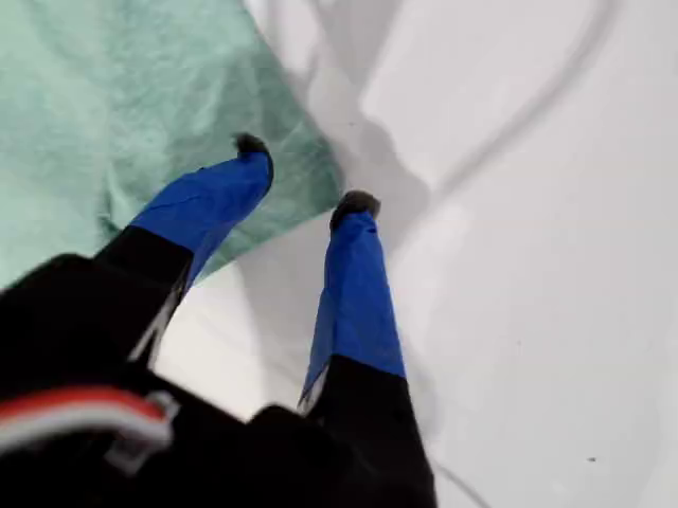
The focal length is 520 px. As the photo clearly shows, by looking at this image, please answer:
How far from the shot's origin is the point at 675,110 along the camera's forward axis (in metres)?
0.152

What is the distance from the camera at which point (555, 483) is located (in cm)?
22.7

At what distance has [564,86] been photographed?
0.163 m

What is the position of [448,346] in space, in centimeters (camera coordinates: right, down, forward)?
(4.7, 3.9, 21.7)

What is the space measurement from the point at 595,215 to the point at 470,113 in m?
0.054

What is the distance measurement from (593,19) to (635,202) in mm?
58

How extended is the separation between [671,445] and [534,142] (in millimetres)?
130

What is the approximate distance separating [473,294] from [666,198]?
72 millimetres

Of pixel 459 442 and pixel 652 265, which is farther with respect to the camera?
pixel 459 442

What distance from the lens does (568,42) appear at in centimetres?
15.8

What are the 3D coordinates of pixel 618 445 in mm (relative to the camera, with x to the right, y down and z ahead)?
(112, 76, 209)

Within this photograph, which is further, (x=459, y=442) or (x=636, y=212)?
(x=459, y=442)

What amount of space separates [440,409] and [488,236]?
88 mm

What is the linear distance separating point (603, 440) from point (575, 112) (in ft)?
0.432

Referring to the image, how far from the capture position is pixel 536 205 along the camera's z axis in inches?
7.16

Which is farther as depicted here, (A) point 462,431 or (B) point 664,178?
(A) point 462,431

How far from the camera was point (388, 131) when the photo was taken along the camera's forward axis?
0.631 ft

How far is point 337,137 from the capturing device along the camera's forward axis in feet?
0.664

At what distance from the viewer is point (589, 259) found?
0.182 m

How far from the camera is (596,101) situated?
0.528 ft

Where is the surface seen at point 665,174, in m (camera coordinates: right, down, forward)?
(0.101, -0.025, 0.160)
